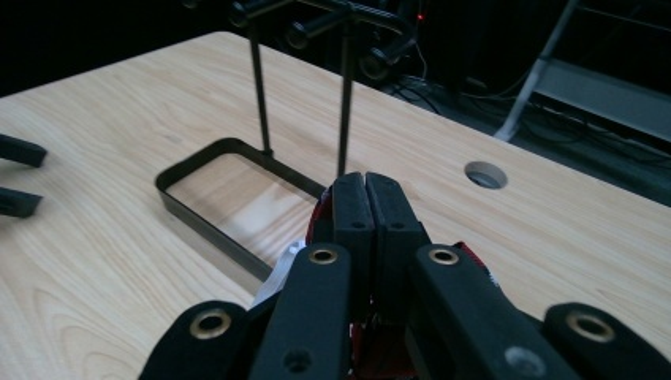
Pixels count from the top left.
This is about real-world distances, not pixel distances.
What's the spatial distance between point [553, 67] and point [643, 249]? Roughly is fine. Reply in plain English.
The distance from point [553, 67] to point [643, 249] is 1331 mm.
Distance from point [399, 32] to point [616, 146]? Roughly is fine. Reply in plain English.
The actual distance between point [616, 146] and point [399, 32] is close to 2030 mm.
Of the two, point [216, 214] and point [553, 67], which one is farther back? Reply in plain English.
Of point [216, 214] and point [553, 67], the one sitting further away is point [553, 67].
Depth to point [424, 211], please. Roughly is fine. Reply in plain English.
Looking through the camera, point [424, 211] is about 350 mm away.
